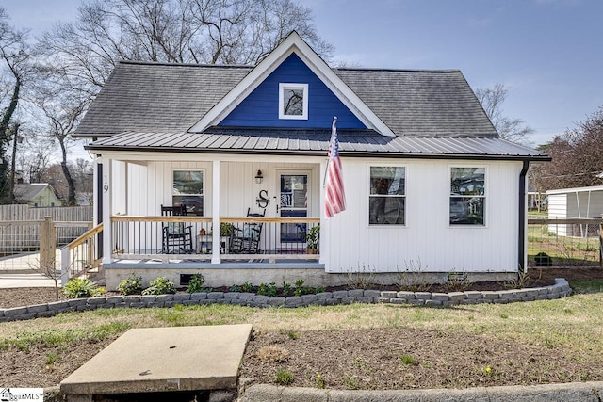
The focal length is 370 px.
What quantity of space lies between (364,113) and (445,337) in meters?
6.36

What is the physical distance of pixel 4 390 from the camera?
3.61 m

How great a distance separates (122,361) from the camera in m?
4.09

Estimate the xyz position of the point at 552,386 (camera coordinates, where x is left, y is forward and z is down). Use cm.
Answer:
(-250, 368, 185)

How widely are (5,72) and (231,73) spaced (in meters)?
21.0

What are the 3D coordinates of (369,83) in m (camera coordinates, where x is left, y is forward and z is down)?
(-2.31, 12.52, -3.99)

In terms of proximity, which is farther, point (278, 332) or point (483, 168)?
point (483, 168)

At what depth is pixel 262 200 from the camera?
10195mm

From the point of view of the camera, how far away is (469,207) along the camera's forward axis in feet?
27.8

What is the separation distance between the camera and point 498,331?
5.32 metres

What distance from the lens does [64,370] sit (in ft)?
13.4

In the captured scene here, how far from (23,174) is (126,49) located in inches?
721

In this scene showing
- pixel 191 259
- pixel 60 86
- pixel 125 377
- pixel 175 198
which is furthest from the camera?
pixel 60 86

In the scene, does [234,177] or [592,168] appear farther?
[592,168]

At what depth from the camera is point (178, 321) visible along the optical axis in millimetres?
5914

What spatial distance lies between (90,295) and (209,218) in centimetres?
271

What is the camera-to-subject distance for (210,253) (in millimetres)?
9008

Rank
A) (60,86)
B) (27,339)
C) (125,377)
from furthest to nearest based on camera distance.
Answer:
(60,86) > (27,339) > (125,377)

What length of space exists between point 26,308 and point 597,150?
101 feet

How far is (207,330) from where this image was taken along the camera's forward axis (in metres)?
5.16

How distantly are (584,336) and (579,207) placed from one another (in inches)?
736

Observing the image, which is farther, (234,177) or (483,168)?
(234,177)

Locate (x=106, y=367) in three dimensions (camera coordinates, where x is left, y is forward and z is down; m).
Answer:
(2.08, 3.95, 1.78)
